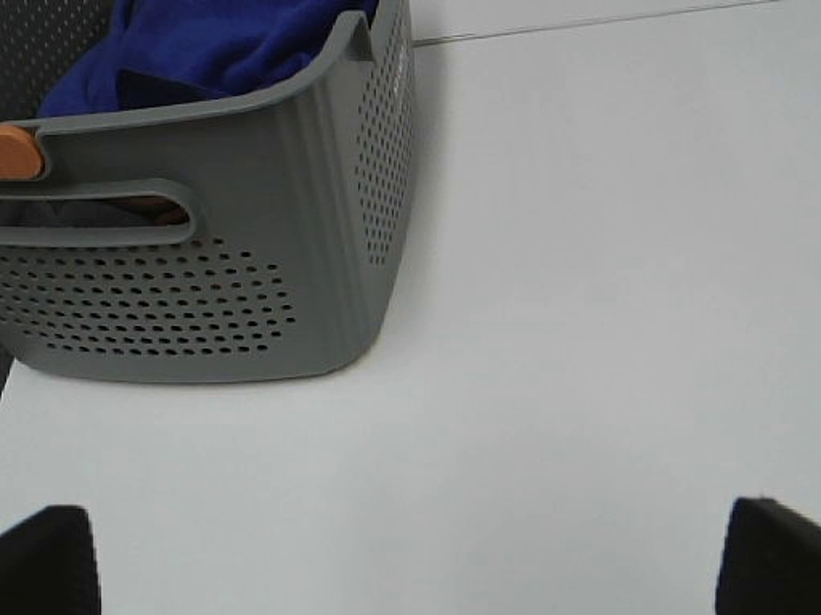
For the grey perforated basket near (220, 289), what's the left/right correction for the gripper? left 9.0 centimeters
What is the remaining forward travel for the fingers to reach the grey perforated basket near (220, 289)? about 28.1 centimeters
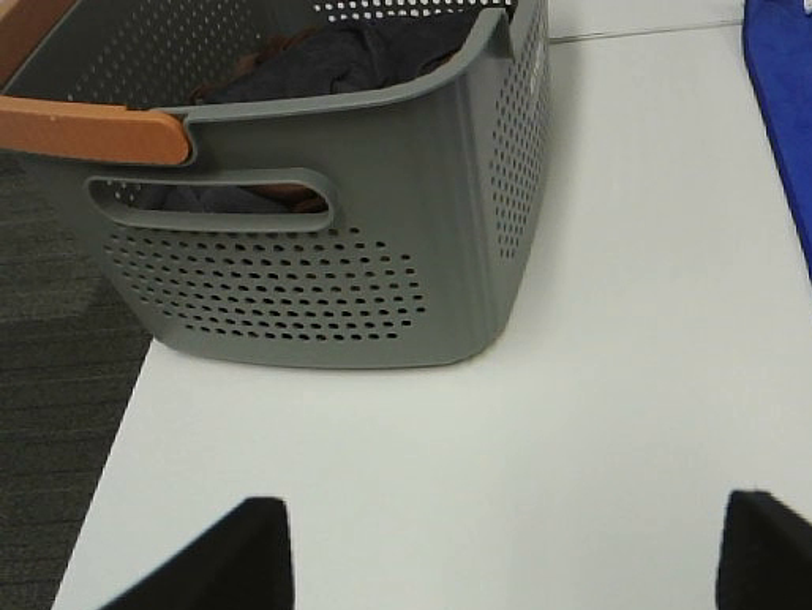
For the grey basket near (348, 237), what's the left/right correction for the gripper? left 7.0 centimeters
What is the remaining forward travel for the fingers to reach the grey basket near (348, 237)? about 26.8 centimeters
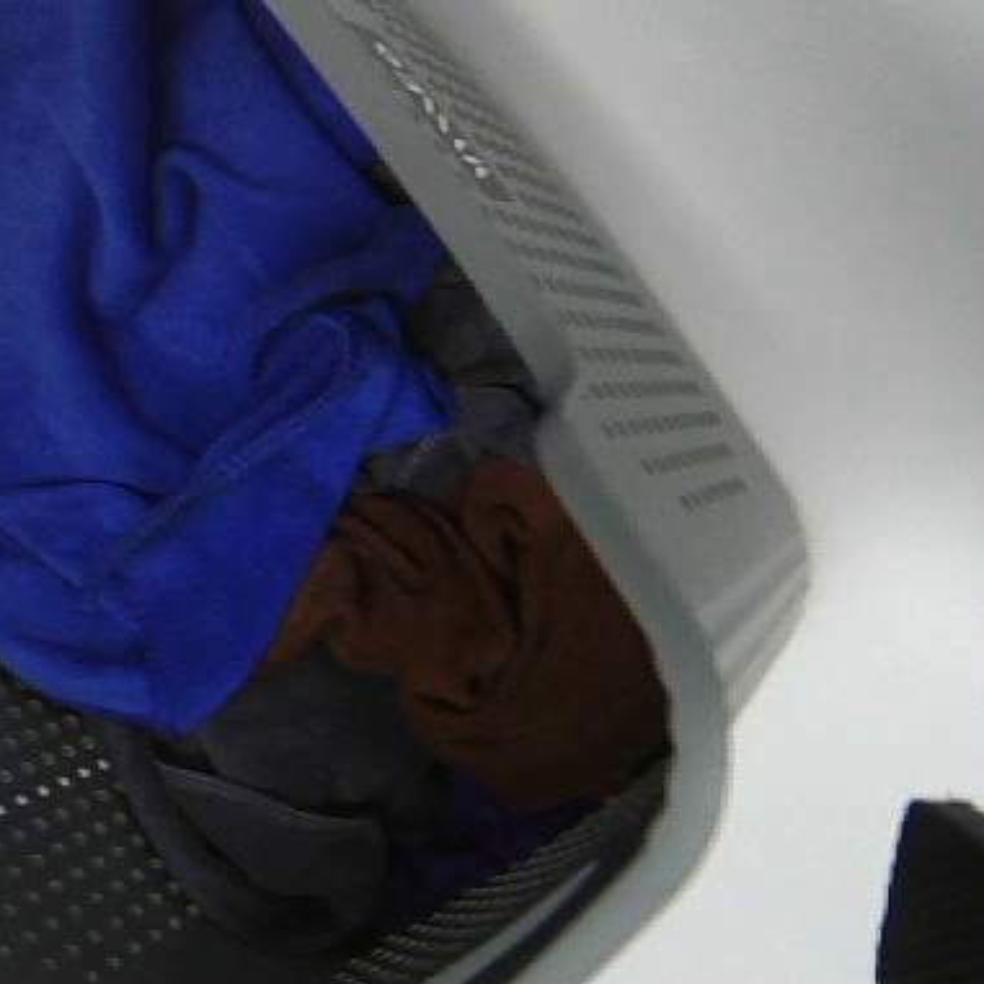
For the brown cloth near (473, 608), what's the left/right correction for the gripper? right 3.1 centimeters
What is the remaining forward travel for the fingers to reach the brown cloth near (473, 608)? about 26.7 centimeters
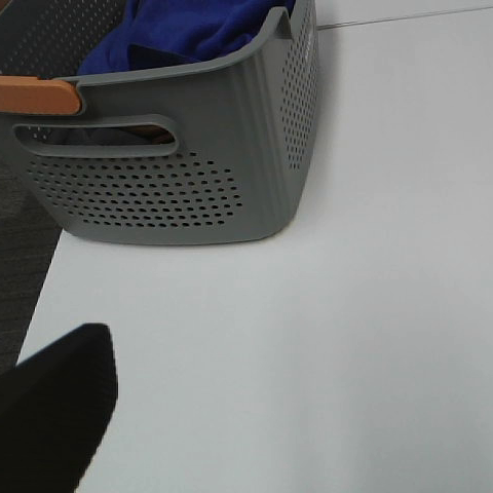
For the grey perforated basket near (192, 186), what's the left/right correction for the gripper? left 9.1 centimeters
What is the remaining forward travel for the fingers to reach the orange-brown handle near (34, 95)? about 23.0 centimeters
